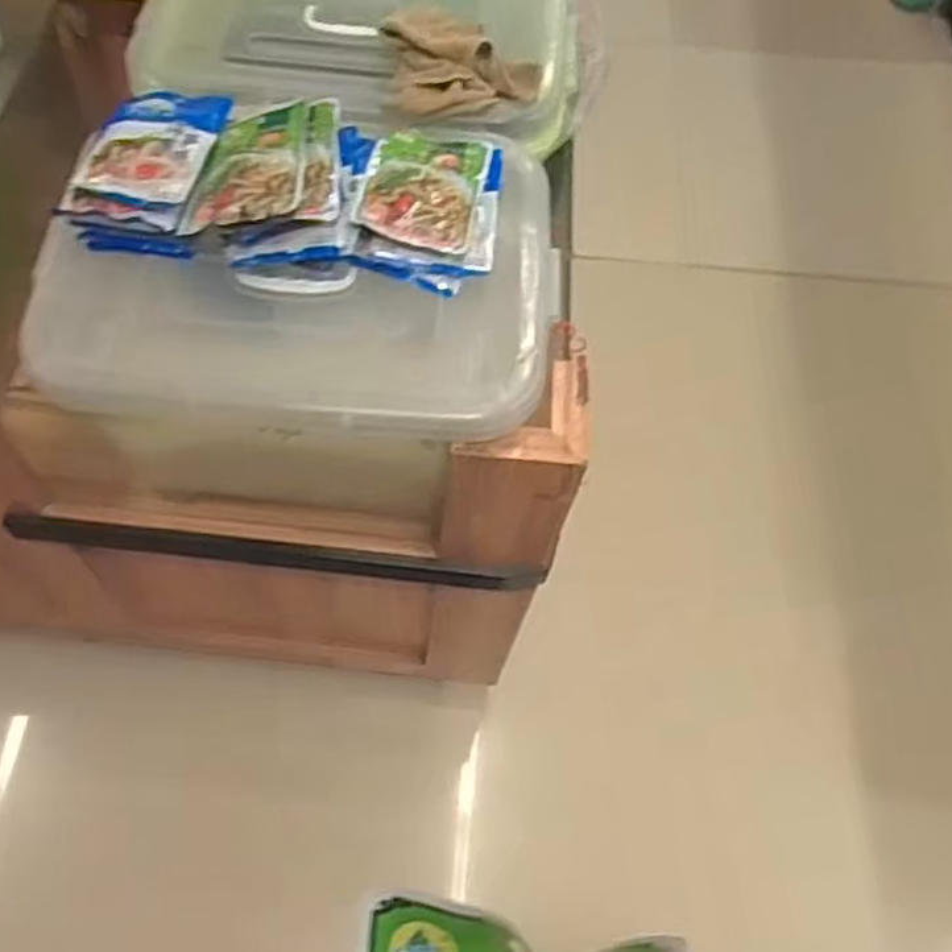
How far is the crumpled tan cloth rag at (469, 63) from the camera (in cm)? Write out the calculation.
Endpoints: (392, 66), (541, 67)
Real size ≈ 15.2 cm
Size in the image = √((541 − 392)² + (67 − 66)²) = 149 px
Focal length ≈ 850 px
Depth = focal length × real size ÷ size in the image = 850 × 15.2 ÷ 149 = 86.7 cm
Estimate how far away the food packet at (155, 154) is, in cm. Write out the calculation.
Endpoints: (57, 211), (232, 101)
Real size ≈ 19.1 cm
Size in the image = √((232 − 57)² + (211 − 101)²) = 207 px
Depth = focal length × real size ÷ size in the image = 850 × 19.1 ÷ 207 = 78.4 cm
